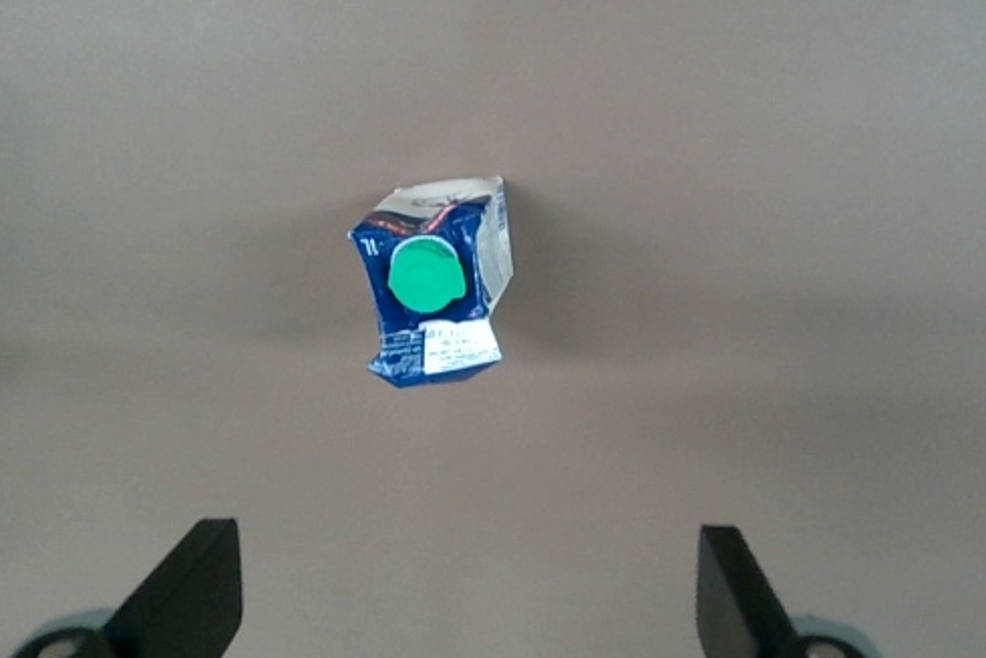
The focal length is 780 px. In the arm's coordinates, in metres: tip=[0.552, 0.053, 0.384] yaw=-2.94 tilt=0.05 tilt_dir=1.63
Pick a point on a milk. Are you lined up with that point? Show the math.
Milk: at (433, 282)
Spot straight below the gripper: (510, 259)
Offset right in the image ≈ -0.031 m
Offset up in the image ≈ 0.020 m (as if seen from straight overhead; perspective puts the point's pixel below the landing spot)
Image right, in the arm's axes = (cos(yaw), sin(yaw)) = (cos(-2.94), sin(-2.94)) = (-0.980, -0.200)
Image up, in the arm's axes = (-sin(yaw), cos(yaw)) = (0.200, -0.980)
Move = offset right × image right + offset up × image up = -0.031 × (-0.980, -0.200) + 0.020 × (0.200, -0.980) = (0.034, -0.013) m
Target = tip + move = (0.552, 0.053) + (0.034, -0.013) = (0.586, 0.040) m
Length of the move = √(0.034² + (-0.013)²) = 0.036 m
Lined up (within 0.02 m)? 0.036 ≥ 0.02, so no
